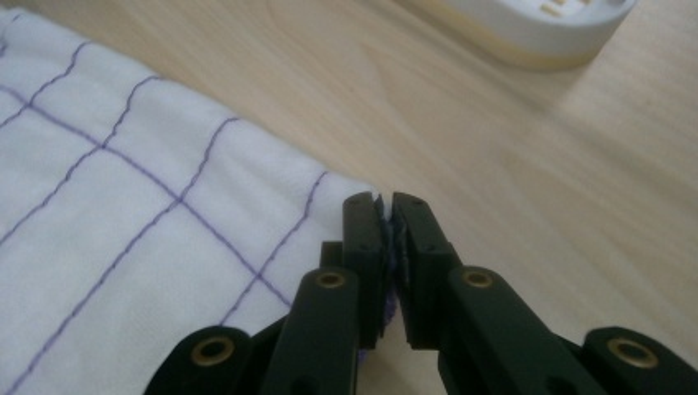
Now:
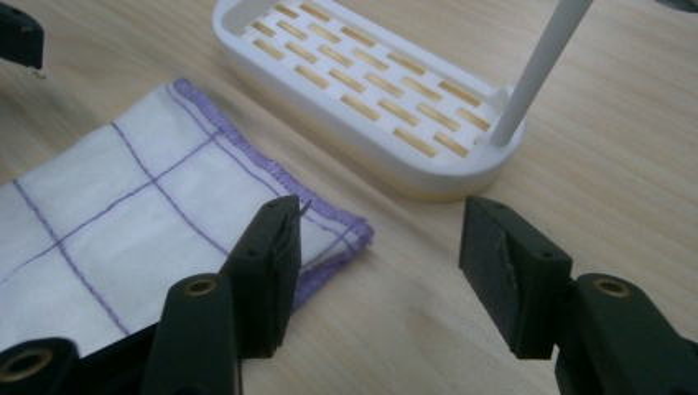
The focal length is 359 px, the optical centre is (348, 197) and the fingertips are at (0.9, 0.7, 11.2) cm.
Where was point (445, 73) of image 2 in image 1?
out of view
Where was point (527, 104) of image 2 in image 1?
out of view
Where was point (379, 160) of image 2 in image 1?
[480, 14]
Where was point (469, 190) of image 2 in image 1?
[582, 52]
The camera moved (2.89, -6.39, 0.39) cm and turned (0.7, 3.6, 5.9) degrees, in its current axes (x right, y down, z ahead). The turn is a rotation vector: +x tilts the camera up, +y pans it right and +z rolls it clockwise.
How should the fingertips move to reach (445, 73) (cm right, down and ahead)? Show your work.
In image 1: out of view, so can't triangulate
Estimated depth ≈ 17.3 cm
Right of the camera = (x - centre x) × depth / focal length = (445 - 348) × 17.3 / 359 = 4.7 cm
Down from the camera = (y - centre y) × depth / focal length = (73 - 197) × 17.3 / 359 = -6.0 cm
From the fingertips = (right, down, depth) - fingertips = (4.7, -6.0, 17.3) - (0.9, 0.7, 11.2) = (3.8, -6.7, 6.1) cm
Between the fingers? no
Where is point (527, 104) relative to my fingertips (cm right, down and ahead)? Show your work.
In image 1: out of view, so can't triangulate
Estimated depth ≈ 12.1 cm
Right of the camera = (x - centre x) × depth / focal length = (527 - 348) × 12.1 / 359 = 6.0 cm
Down from the camera = (y - centre y) × depth / focal length = (104 - 197) × 12.1 / 359 = -3.1 cm
From the fingertips = (right, down, depth) - fingertips = (6.0, -3.1, 12.1) - (0.9, 0.7, 11.2) = (5.1, -3.8, 0.9) cm
Between the fingers? no
